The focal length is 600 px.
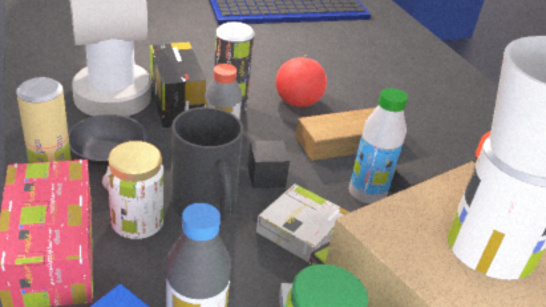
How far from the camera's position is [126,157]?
63.3cm

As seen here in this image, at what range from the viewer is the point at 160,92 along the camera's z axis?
2.772 ft

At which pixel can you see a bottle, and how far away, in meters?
(380, 148), 0.726 meters

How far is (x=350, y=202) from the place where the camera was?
2.540 ft

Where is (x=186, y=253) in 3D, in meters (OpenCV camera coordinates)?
(-0.071, 0.080, 0.478)

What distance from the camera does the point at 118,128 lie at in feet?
2.703

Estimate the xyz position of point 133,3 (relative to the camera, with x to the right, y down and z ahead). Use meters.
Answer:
(-0.188, -0.202, 0.786)

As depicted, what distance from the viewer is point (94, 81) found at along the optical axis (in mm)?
852

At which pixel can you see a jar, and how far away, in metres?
(136, 189), 0.626 metres

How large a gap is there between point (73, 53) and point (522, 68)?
74.5 centimetres

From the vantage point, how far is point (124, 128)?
823 mm

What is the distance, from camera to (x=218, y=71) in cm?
78.7

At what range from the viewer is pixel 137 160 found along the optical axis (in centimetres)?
63.1
